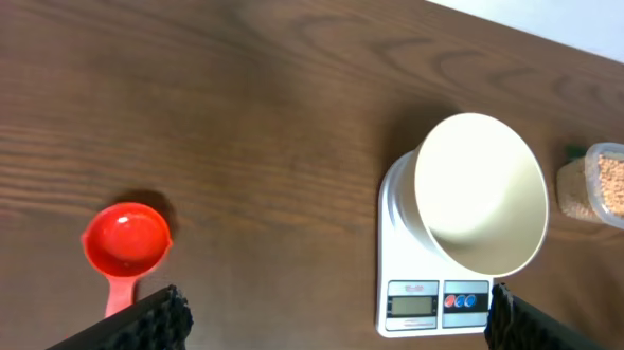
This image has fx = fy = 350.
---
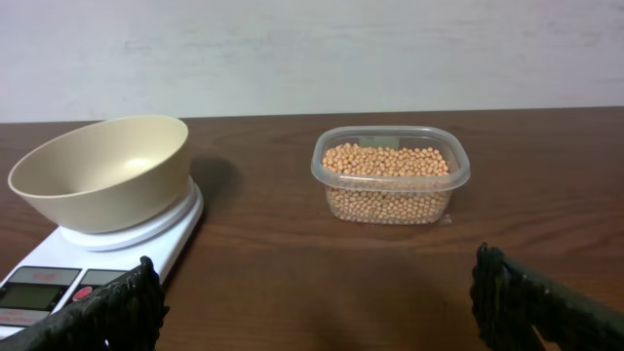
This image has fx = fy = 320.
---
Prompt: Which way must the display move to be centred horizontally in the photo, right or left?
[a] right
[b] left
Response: a

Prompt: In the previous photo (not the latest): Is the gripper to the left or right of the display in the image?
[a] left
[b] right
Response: a

